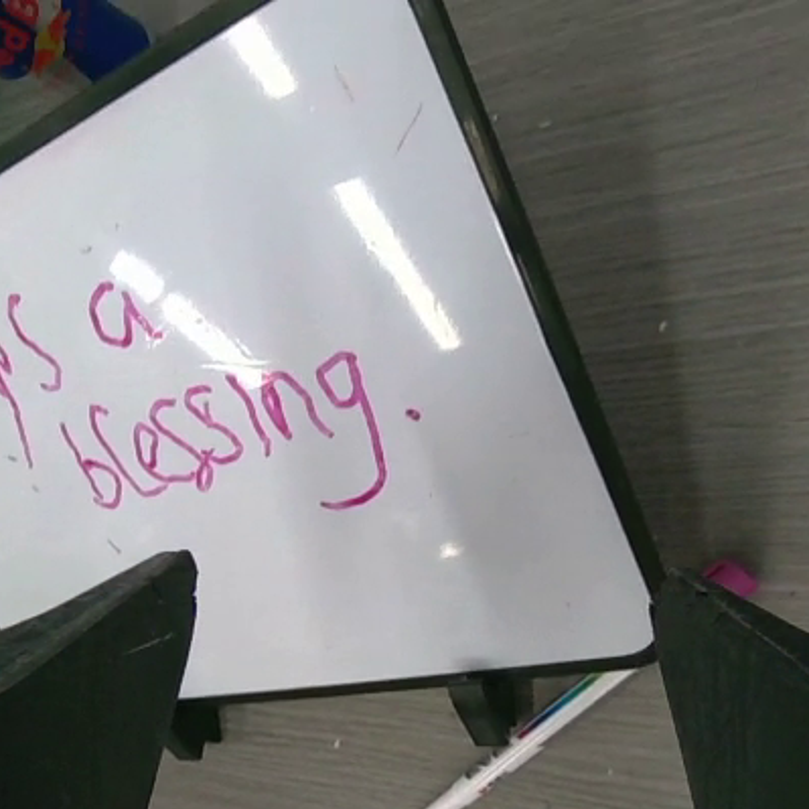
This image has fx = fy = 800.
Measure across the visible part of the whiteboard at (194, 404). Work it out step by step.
Physical size ≈ 20.5 cm
Edges: (77, 105), (306, 691)
Apparent size = √((306 − 77)² + (691 − 105)²) = 629 px
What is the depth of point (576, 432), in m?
0.217
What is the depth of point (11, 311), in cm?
24.1
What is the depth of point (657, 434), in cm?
27.5
